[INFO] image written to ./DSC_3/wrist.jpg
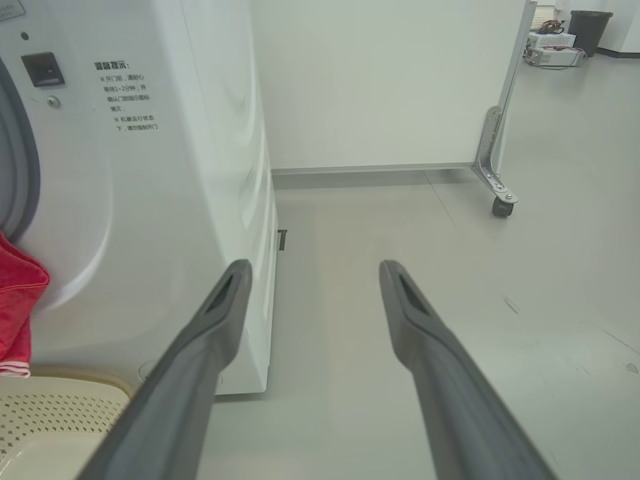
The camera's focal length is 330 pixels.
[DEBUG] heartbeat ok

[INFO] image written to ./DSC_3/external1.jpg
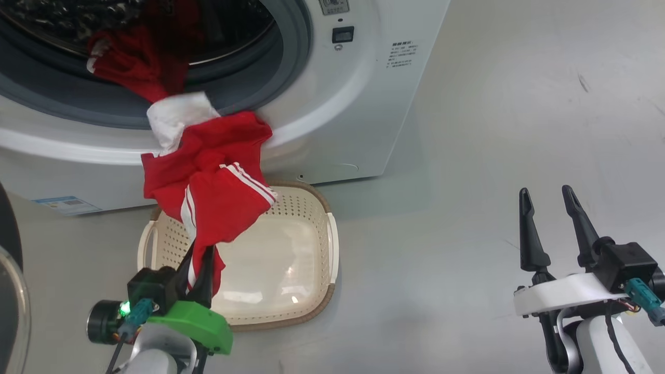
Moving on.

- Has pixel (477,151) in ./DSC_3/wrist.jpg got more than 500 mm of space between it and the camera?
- yes
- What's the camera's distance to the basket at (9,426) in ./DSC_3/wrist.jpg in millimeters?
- approximately 413 mm
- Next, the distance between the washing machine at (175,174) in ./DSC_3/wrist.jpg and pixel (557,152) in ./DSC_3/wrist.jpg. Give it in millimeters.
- approximately 1317 mm
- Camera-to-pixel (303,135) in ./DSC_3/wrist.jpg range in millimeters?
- approximately 881 mm
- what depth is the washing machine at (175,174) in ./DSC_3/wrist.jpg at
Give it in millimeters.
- approximately 243 mm
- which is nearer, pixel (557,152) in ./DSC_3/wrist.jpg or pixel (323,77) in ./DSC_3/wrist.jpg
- pixel (323,77) in ./DSC_3/wrist.jpg
